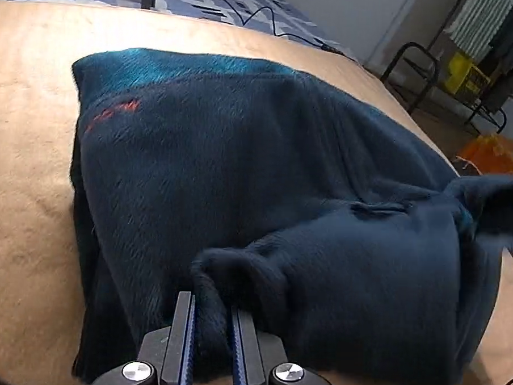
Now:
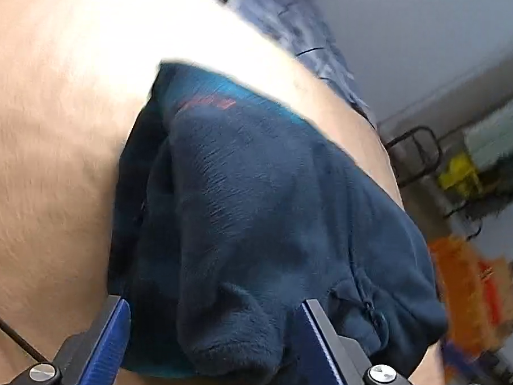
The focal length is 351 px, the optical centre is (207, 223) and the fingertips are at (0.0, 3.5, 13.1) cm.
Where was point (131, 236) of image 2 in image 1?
[91, 248]
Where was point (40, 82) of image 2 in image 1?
out of view
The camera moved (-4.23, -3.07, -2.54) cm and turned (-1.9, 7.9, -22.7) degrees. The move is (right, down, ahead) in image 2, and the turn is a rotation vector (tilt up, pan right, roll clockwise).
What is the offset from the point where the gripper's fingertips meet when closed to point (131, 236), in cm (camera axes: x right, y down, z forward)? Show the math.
Same point in image 1: (91, 248)
Lens distortion: small
Without the rotation = (91, 248) rotated by (1.9, -7.9, 22.7) degrees = (37, 178)
Shift in x = 37 - 131 = -94 px
Pixels from centre = 37 - 207 = -170 px
Depth = (focal length * move right - pixels from centre * move ahead) / shift = (351 * (-4.23) - (-170) * (-2.54)) / (-94) = (-1484.73 - 431.8) / (-94) = -1916.53 / (-94) = 20.4 cm
Right of the camera = (x - centre x) * depth / focal length = (131 - 207) * 20.4 / 351 = -4.4 cm
Down from the camera = (y - centre y) * depth / focal length = (236 - 223) * 20.4 / 351 = 0.8 cm
Offset = (right, down, depth) - fingertips = (-4.4, 0.8, 20.4) - (0.0, 3.5, 13.1) = (-4.4, -2.7, 7.3) cm
Would closing now pinch that exact spot? no
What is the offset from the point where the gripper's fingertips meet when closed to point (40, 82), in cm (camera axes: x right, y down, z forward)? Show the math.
Same point in image 1: out of view, so can't triangulate
Depth ~ 21.5 cm
Right of the camera ~ -11.9 cm
Down from the camera ~ -10.1 cm
Offset = (right, down, depth) - fingertips = (-11.9, -10.1, 21.5) - (0.0, 3.5, 13.1) = (-11.9, -13.6, 8.4) cm
Would closing now pinch that exact spot? no
